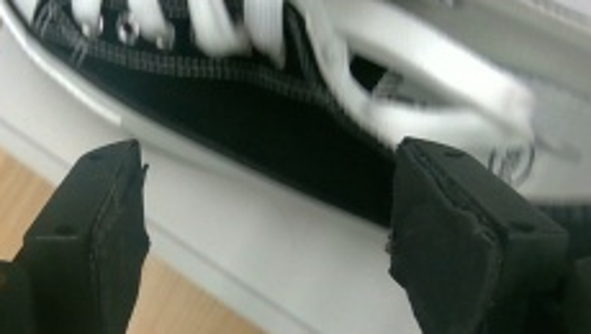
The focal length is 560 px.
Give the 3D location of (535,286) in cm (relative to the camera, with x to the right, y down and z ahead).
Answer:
(3.4, 1.7, 8.2)

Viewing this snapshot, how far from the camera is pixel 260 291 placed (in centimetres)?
22.2

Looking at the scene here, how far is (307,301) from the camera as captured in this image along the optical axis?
0.218 meters

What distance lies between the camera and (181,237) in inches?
9.15

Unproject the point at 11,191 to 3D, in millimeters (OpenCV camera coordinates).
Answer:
(-220, 19, 411)

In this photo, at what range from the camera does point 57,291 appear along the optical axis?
0.076m

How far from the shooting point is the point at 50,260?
7.5 centimetres

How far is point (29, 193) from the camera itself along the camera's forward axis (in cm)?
40.8

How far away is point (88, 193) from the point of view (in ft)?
0.290

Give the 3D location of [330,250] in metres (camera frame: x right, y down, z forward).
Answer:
(0.013, 0.033, 0.222)

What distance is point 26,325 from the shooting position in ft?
0.208

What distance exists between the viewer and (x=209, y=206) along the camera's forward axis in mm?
233
